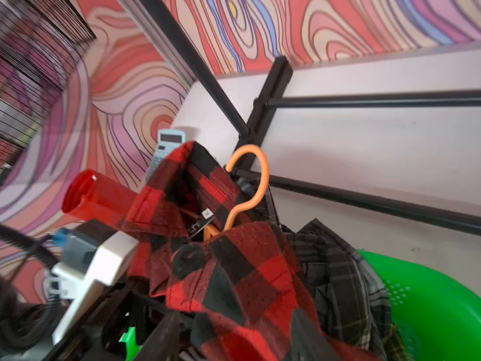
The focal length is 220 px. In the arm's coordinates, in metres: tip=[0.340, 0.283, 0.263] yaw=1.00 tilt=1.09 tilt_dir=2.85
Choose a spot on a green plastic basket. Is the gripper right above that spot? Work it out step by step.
Green plastic basket: at (450, 315)
Where the gripper would land: (333, 337)
Error right in the image ≈ 0.105 m
Error up in the image ≈ 0.013 m
Image right, in the arm's axes = (cos(yaw), sin(yaw)) = (cos(1.00), sin(1.00)) = (0.540, 0.841)
Image up, in the arm's axes = (-sin(yaw), cos(yaw)) = (-0.841, 0.540)
Move = error right × image right + error up × image up = 0.105 × (0.540, 0.841) + 0.013 × (-0.841, 0.540) = (0.046, 0.095) m
Target = tip + move = (0.340, 0.283) + (0.046, 0.095) = (0.386, 0.378) m
Distance to move = √(0.046² + 0.095²) = 0.106 m
Lined up (within 0.02 m)? 0.106 ≥ 0.02, so no
